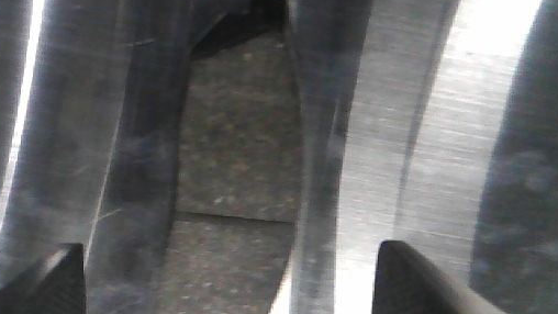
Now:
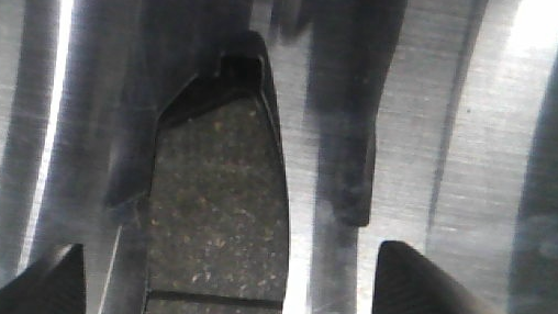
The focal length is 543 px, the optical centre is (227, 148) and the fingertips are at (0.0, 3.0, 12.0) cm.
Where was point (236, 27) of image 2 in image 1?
out of view
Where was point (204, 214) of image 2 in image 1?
[231, 140]
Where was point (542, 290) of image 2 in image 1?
[525, 220]
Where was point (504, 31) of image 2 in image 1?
out of view
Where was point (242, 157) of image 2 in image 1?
[268, 87]
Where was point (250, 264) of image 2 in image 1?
[270, 187]
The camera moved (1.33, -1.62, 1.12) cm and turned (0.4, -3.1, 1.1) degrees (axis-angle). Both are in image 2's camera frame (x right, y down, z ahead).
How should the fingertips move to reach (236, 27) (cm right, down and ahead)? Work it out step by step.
In image 1: out of view, so can't triangulate
Depth by eye ≈ 12.8 cm
Right of the camera = (x - centre x) · depth / focal length = (236 - 227) · 12.8 / 543 = 0.2 cm
Down from the camera = (y - centre y) · depth / focal length = (27 - 148) · 12.8 / 543 = -2.9 cm
Offset = (right, down, depth) - fingertips = (0.2, -2.9, 12.8) - (0.0, 3.0, 12.0) = (0.2, -5.9, 0.8) cm
If I closed now, would that point be between the fingertips? no
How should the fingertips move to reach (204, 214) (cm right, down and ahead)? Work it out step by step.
In image 1: (231, 140)
Lens distortion: small
Corrected for the turn = (231, 140) rotated by (-0.4, 3.1, -1.1) degrees = (260, 143)
Disparity in y = 143 - 214 = -71 px
Pixels from centre = 143 - 148 = -5 px
Depth = (focal length · move down - pixels from centre · move ahead) / disparity = (543 · (-1.62) - (-5) · 1.12) / (-71) = (-879.66 - (-5.6)) / (-71) = -874.06 / (-71) = 12.3 cm
Right of the camera = (x - centre x) · depth / focal length = (204 - 227) · 12.3 / 543 = -0.5 cm
Down from the camera = (y - centre y) · depth / focal length = (214 - 148) · 12.3 / 543 = 1.5 cm
Offset = (right, down, depth) - fingertips = (-0.5, 1.5, 12.3) - (0.0, 3.0, 12.0) = (-0.5, -1.5, 0.3) cm
If I closed now, would that point be between the fingertips? maybe
